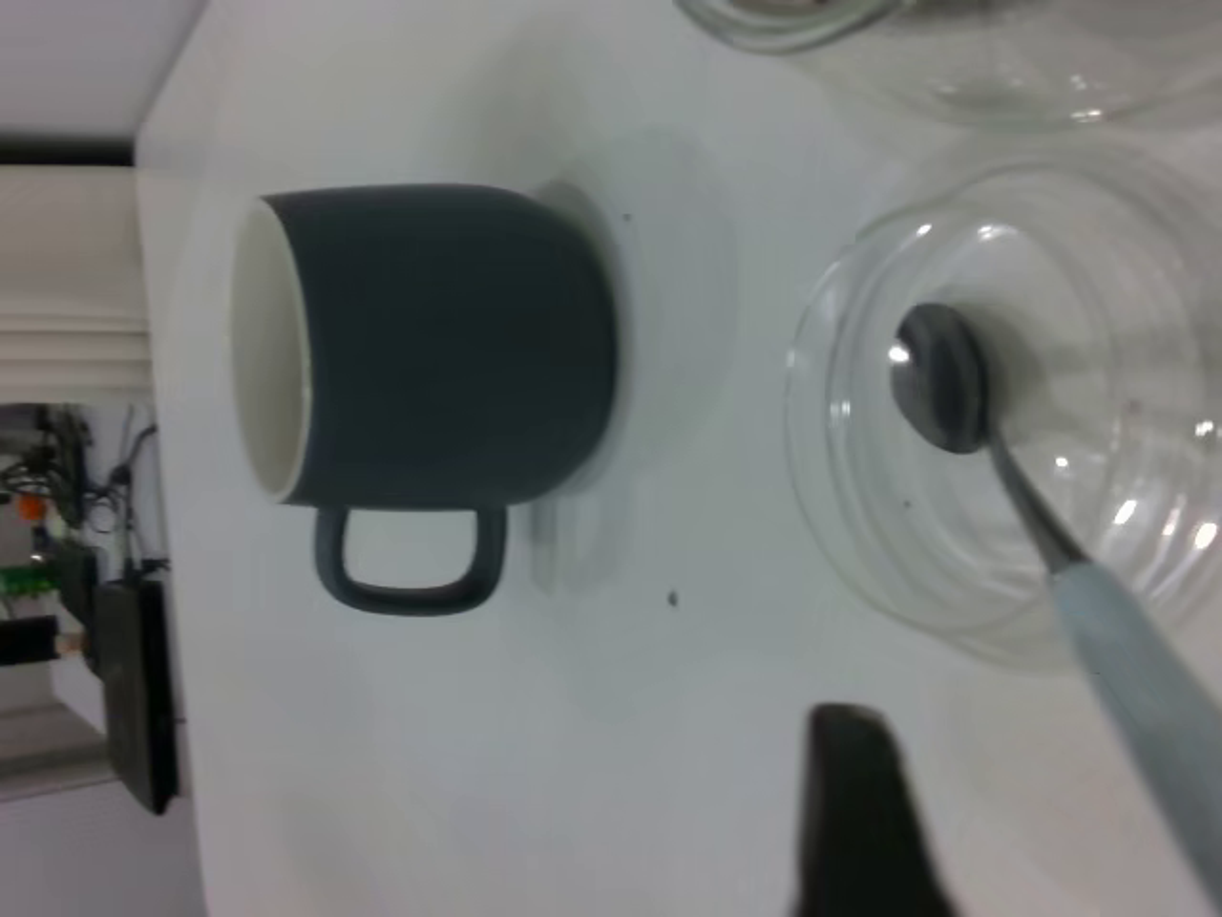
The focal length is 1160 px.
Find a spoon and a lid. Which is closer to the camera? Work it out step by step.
Spoon: at (940, 383), depth ≈ 20.7 cm
Lid: at (823, 438), depth ≈ 24.9 cm
Depths: 20.7 < 24.9
Answer: spoon
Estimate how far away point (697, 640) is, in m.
0.29
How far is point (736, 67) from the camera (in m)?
0.26
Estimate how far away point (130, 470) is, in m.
1.43
